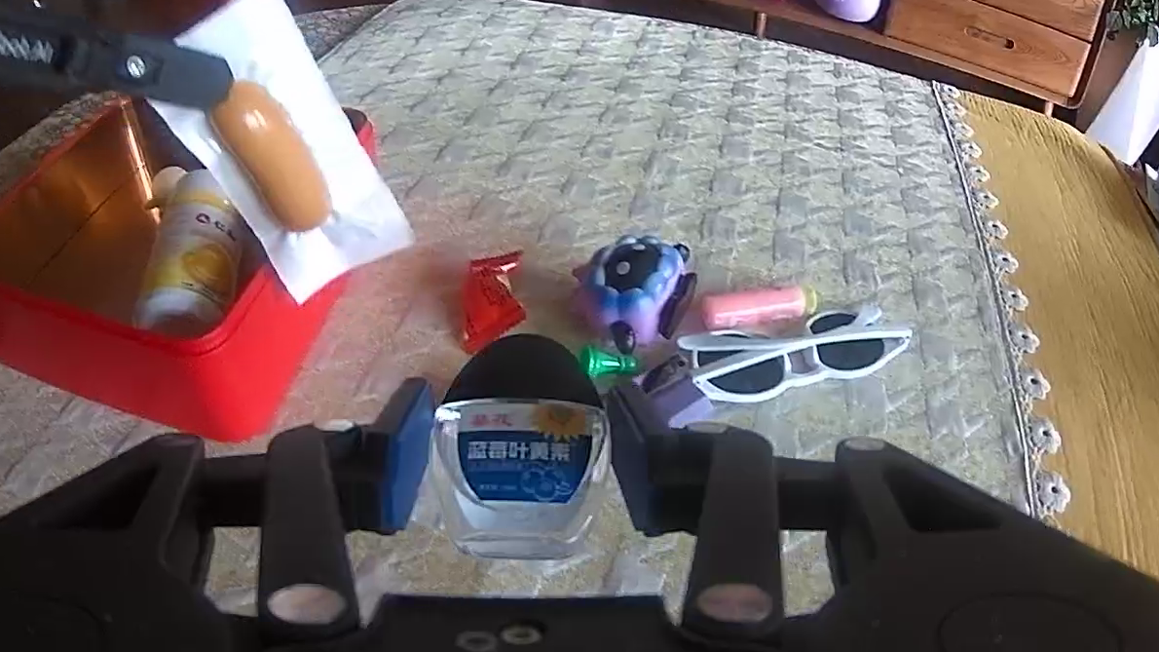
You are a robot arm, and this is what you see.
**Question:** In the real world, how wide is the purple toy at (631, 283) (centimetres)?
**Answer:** I'd put it at 5.2 centimetres.

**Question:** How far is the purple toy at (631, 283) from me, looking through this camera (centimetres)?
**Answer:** 31.3 centimetres from the camera.

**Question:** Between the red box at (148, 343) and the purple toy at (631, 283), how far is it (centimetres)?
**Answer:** Roughly 20.3 centimetres in a straight line.

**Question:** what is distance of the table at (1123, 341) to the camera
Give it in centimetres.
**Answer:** 33.1 centimetres.

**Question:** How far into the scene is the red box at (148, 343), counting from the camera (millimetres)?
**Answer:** The red box at (148, 343) sits about 255 millimetres away.

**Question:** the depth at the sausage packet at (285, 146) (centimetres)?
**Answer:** I'd estimate 22.7 centimetres.

